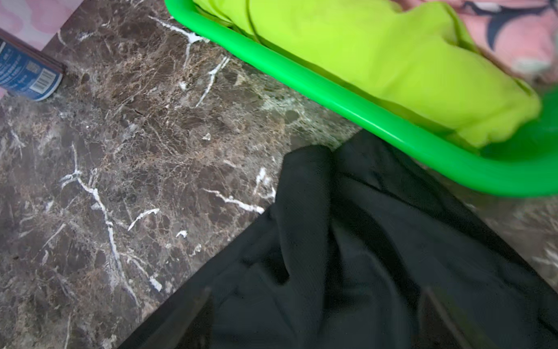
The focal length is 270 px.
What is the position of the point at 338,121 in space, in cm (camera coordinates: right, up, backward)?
(6.4, 5.2, -27.7)

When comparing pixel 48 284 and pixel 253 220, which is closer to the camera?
pixel 253 220

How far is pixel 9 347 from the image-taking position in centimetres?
35.8

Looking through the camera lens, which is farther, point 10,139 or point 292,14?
point 10,139

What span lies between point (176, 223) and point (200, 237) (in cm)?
3.4

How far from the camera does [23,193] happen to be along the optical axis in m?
0.415

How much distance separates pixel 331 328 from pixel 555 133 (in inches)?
8.10

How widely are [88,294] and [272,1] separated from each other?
34.1cm

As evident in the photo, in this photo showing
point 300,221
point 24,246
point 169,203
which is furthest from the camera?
point 24,246

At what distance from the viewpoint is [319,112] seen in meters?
0.286

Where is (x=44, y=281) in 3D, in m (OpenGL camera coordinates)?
(-0.267, -0.112, -0.364)

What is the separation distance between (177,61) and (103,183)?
170 millimetres

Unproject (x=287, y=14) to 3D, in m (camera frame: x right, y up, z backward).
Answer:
(0.007, 0.115, -0.202)

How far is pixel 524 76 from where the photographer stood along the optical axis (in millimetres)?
148

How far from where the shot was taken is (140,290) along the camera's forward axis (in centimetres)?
31.5

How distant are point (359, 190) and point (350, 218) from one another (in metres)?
0.026

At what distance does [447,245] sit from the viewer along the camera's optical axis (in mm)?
206

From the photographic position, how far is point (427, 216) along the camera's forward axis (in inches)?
8.62

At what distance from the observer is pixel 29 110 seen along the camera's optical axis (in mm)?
459

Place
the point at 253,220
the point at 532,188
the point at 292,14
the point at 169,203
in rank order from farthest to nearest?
1. the point at 169,203
2. the point at 253,220
3. the point at 292,14
4. the point at 532,188

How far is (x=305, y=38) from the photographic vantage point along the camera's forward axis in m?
0.197

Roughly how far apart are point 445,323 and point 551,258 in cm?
19.2

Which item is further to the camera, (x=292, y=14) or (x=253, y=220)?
(x=253, y=220)
